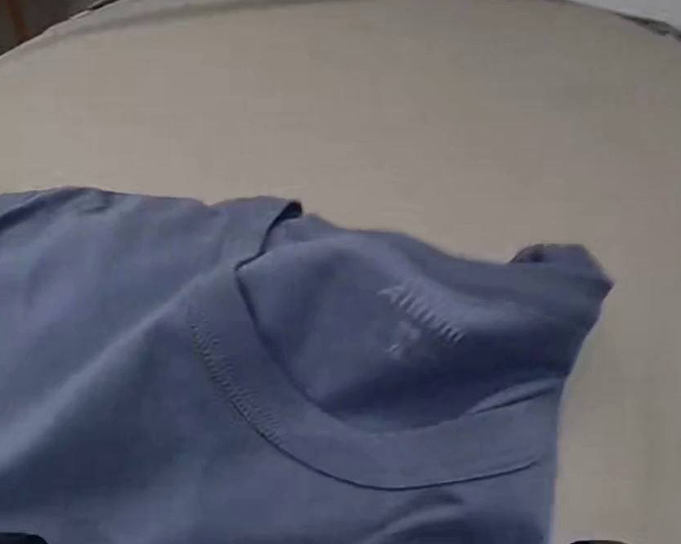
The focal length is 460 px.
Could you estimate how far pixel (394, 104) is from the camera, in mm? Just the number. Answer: 306
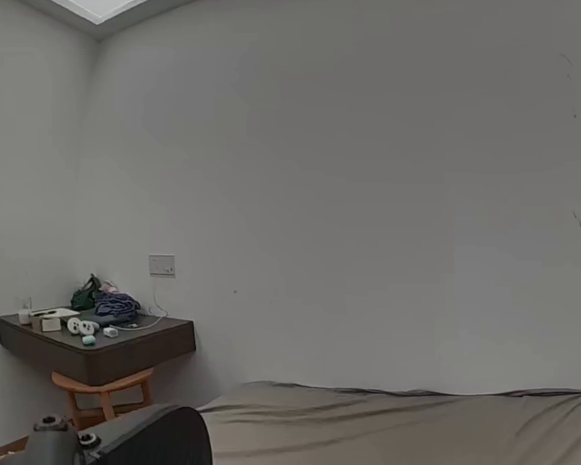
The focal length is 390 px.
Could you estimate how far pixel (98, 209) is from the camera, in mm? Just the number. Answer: 2122
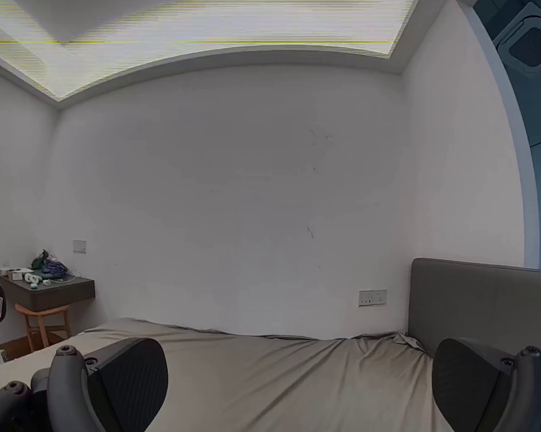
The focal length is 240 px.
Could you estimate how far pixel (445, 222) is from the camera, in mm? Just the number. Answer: 992
